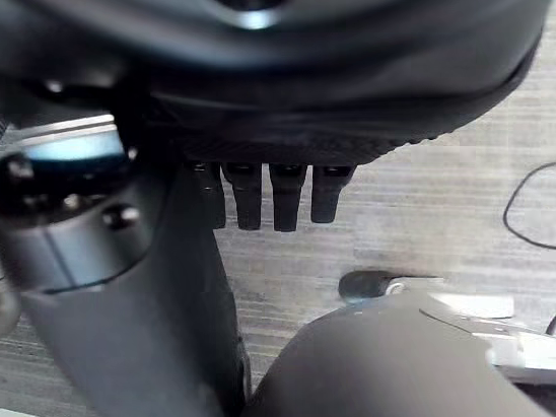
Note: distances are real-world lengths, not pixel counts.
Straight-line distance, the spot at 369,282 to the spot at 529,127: 17.0in.
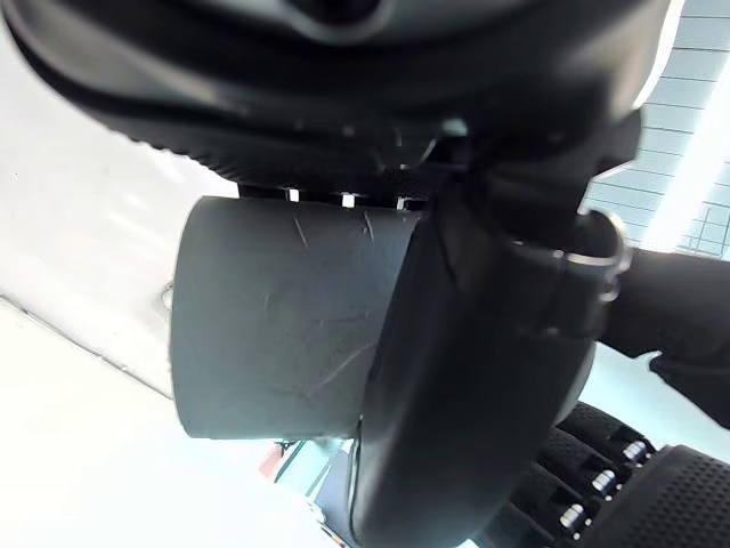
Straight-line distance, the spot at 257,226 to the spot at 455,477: 2.7in.
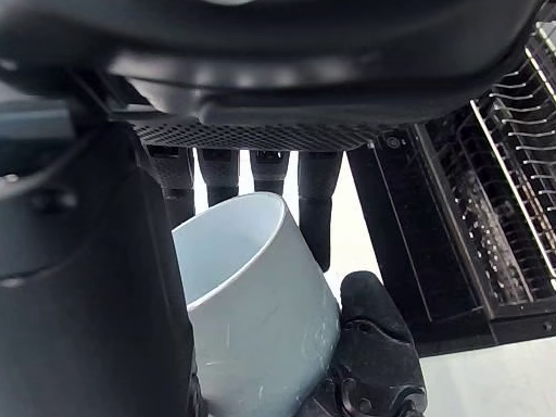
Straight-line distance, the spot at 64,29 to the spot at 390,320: 4.5in.
